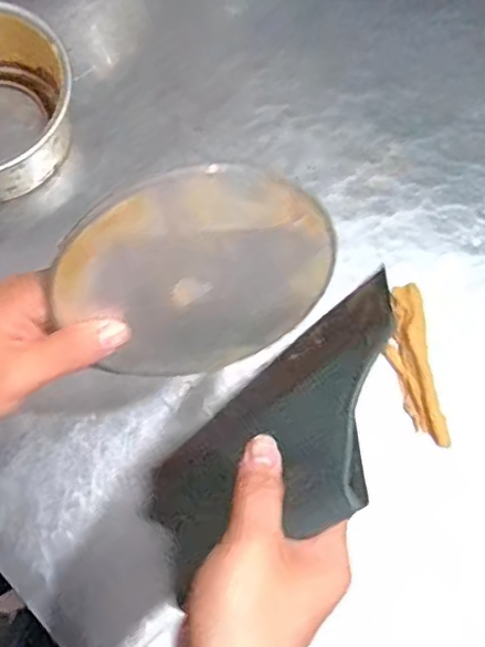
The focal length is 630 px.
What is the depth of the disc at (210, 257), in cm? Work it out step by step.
Endpoints: (50, 270), (333, 270)
True size ≈ 13.3 cm
Size in the image = 333 − 50 = 283 px
Distance = focal length × true size ÷ size in the image = 630 × 13.3 ÷ 283 = 29.6 cm
